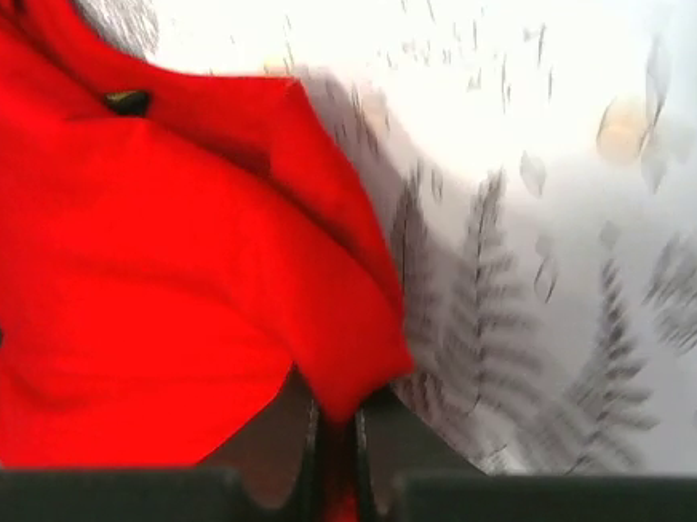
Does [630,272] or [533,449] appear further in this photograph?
[533,449]

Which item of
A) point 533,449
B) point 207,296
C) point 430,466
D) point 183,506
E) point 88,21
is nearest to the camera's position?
point 183,506

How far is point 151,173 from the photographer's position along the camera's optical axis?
17.5 cm

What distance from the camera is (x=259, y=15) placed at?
0.165m

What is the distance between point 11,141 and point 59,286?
0.160 feet

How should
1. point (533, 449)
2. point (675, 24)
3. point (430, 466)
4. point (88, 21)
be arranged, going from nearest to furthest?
point (430, 466) → point (675, 24) → point (533, 449) → point (88, 21)

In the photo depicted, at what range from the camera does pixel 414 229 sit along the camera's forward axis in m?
0.152

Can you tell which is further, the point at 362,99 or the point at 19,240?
the point at 19,240

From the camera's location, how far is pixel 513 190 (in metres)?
0.134

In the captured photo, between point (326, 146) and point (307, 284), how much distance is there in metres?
0.036

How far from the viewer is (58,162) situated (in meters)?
0.190

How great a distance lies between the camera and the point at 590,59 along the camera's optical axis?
0.119m

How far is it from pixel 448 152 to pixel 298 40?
5.0 centimetres

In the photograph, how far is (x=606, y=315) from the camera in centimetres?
12.8

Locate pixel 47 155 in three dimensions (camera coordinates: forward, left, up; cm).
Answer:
(19.2, 9.2, 3.2)

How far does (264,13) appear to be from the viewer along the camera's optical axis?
16.4 cm

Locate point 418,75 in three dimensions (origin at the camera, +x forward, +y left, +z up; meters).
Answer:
(0.141, -0.016, 0.041)

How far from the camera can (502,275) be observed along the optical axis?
14.1cm

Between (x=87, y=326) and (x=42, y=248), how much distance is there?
0.030 m

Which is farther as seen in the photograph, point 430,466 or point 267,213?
point 267,213

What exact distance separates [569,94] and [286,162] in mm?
65

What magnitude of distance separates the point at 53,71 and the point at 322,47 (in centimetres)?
9.9

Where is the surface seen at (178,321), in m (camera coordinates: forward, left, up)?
(0.187, 0.051, -0.018)
